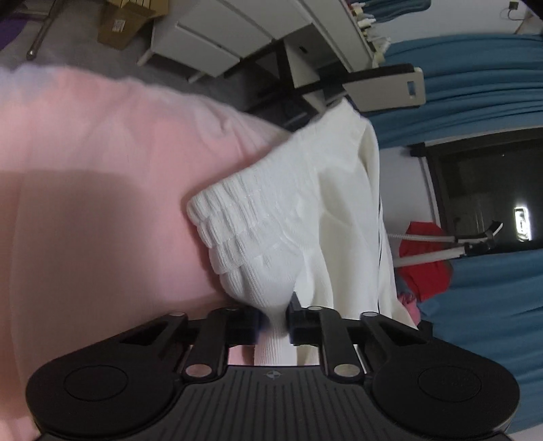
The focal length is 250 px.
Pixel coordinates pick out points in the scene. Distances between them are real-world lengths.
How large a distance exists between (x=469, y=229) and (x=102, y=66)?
90.61 inches

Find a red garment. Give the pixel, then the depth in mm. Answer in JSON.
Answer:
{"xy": [425, 280], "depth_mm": 1202}

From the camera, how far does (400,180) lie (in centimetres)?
159.7

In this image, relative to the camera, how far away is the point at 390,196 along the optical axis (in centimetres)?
163.8

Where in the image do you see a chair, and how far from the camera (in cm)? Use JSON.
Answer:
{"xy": [384, 85], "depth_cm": 87.9}

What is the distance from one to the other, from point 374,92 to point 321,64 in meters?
0.69

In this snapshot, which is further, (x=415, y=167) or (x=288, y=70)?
(x=415, y=167)

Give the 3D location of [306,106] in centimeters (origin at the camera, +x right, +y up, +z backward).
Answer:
(18.8, 64.1, -114.4)

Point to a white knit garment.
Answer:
(305, 217)

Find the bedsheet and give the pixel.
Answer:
(95, 210)

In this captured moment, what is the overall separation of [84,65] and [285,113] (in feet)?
4.57

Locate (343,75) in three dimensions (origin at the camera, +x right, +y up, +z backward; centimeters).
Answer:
(31.8, 67.8, -89.2)

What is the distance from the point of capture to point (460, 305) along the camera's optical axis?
4.589ft

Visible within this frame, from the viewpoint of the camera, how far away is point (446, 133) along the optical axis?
125.4cm

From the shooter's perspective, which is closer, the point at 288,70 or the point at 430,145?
the point at 288,70

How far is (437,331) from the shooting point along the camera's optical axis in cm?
148.4

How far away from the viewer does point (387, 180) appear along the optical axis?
164.4cm

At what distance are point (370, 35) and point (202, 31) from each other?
3.362ft

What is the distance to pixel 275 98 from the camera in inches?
42.43

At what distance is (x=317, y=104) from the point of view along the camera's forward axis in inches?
46.67
